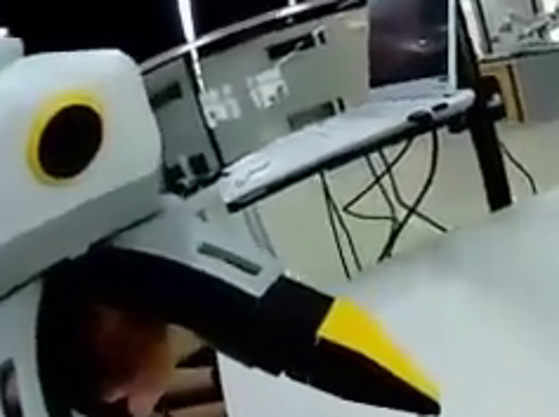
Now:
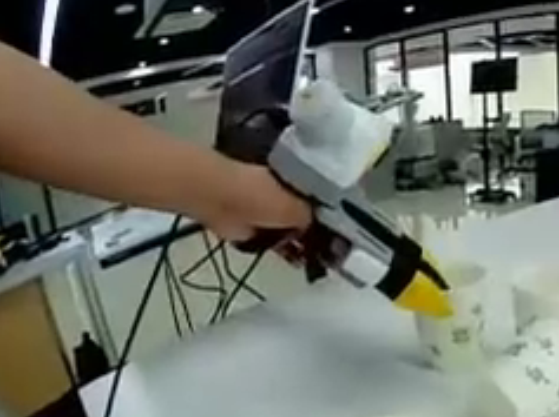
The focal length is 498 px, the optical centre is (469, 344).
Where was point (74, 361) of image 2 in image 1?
hidden
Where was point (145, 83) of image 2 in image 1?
[298, 19]
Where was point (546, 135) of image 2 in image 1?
out of view
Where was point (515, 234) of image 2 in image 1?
out of view
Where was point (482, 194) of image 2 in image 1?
out of view
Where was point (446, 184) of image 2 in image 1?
out of view
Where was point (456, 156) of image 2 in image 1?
out of view
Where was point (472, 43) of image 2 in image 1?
out of view
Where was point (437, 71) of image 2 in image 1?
out of view
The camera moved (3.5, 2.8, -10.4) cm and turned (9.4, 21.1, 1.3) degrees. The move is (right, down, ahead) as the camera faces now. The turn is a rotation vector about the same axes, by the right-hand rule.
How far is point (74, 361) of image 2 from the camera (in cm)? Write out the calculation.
Match in image 1: hidden, so can't triangulate
Depth by eye ≈ 167.1 cm
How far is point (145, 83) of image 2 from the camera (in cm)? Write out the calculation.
Match in image 1: (298, 19)
Lens distortion: too large to triangulate
Depth by eye ≈ 431.9 cm
